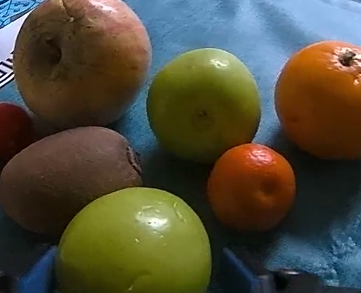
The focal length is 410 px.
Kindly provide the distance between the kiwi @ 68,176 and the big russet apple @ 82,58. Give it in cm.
5.5cm
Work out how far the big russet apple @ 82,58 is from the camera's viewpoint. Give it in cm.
17.8cm
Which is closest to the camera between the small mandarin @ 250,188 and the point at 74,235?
the point at 74,235
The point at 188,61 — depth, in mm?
184mm
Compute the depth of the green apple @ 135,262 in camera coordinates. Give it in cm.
12.4cm
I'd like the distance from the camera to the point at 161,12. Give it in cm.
29.4cm
